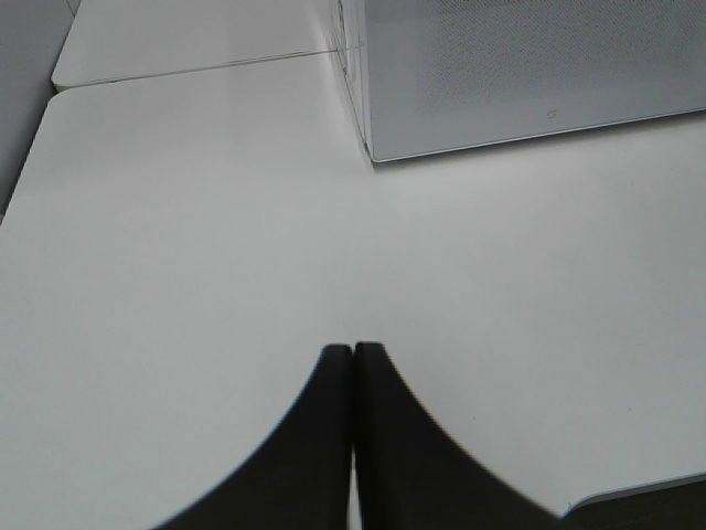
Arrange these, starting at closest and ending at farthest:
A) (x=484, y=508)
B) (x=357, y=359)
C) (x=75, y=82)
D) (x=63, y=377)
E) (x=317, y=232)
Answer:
1. (x=484, y=508)
2. (x=357, y=359)
3. (x=63, y=377)
4. (x=317, y=232)
5. (x=75, y=82)

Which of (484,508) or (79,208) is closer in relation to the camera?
(484,508)

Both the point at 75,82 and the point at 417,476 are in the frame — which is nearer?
the point at 417,476

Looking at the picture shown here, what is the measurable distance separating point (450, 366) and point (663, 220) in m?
0.23

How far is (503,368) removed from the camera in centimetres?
39.2

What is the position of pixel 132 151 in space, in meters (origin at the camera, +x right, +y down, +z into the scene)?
(-0.241, -0.098, 0.605)

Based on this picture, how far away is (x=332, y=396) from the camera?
0.302 ft

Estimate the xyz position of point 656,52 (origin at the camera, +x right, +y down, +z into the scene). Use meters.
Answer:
(0.273, -0.168, 0.490)

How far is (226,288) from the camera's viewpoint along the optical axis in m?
0.46

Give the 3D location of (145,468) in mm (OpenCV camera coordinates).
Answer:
(-137, 152, 367)

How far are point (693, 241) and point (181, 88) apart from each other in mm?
577

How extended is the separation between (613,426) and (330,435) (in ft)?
1.12

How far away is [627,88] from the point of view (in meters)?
0.51

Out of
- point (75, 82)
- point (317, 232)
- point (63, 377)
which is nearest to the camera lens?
point (63, 377)

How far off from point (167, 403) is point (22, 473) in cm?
10.1

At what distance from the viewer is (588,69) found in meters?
0.49

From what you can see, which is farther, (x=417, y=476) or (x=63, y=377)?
(x=63, y=377)

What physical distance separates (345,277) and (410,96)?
171 millimetres

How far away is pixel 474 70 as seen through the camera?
18.70 inches

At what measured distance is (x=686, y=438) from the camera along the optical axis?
0.35 meters

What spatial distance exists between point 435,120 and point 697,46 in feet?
0.79

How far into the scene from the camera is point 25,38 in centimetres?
67.8

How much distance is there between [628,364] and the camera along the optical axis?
0.39 m
